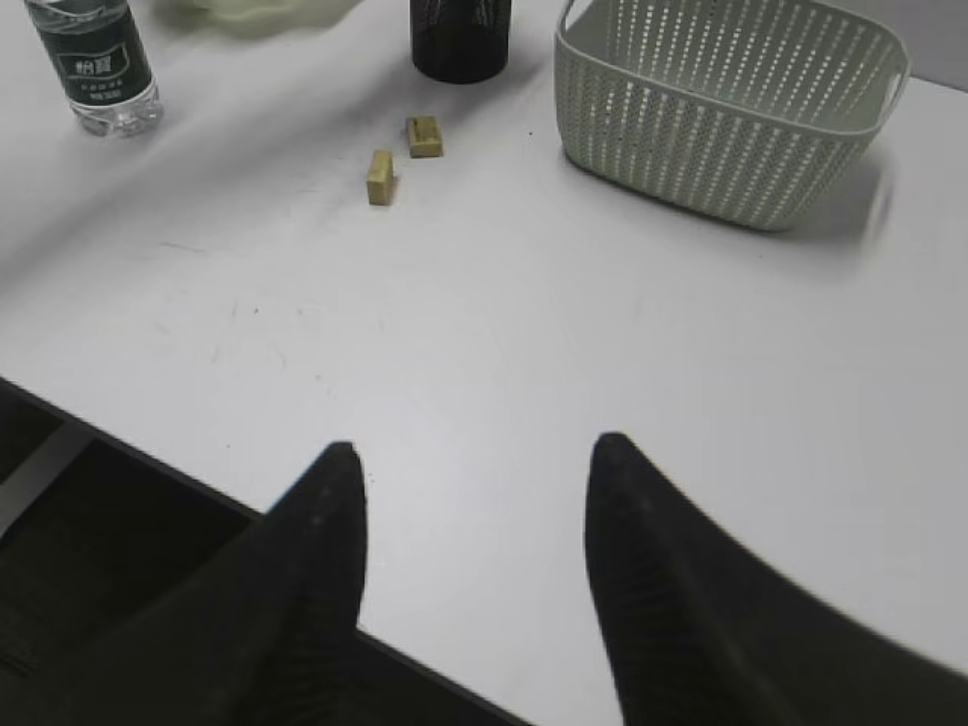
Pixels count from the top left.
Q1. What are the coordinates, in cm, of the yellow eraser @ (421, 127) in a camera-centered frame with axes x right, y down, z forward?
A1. (-4.7, -14.6, 52.5)

